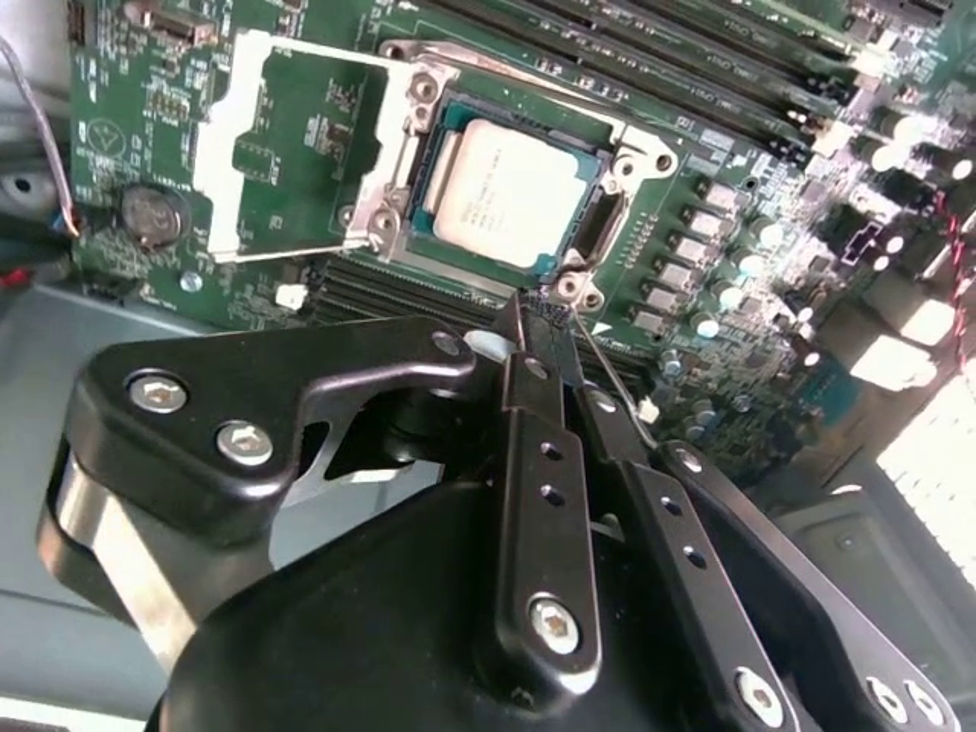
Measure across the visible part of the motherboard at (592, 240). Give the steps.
Physical span ≈ 31.1 cm
Edges: (80, 240), (952, 240)
Span in pixels = 952 - 80 = 872 px
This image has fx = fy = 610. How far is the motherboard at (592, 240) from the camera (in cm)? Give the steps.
Distance = focal length × physical span / span in pixels = 610 × 31.1 / 872 = 21.8 cm
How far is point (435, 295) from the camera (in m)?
0.23
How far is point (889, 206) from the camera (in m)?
0.21
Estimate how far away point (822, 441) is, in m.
0.25
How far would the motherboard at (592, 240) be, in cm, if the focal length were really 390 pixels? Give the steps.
Distance = focal length × physical span / span in pixels = 390 × 31.1 / 872 = 13.9 cm
